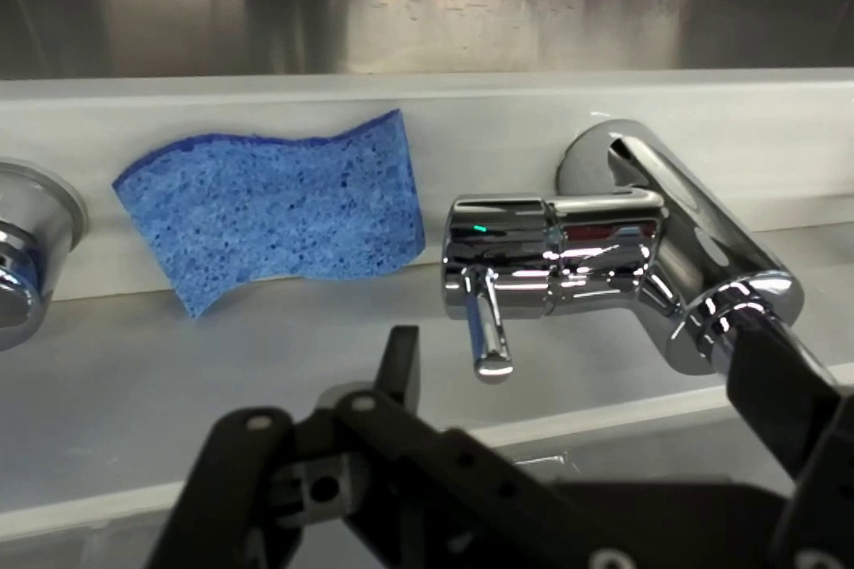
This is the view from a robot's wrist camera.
Prompt: What is the real-world size of the blue sponge at its longest? Reply in plain English.
Response: 10.4 cm.

Prompt: Teleop here, how wide is the blue sponge so I can set the jaws? Reply in plain English.
Response: 6.0 cm, roughly.

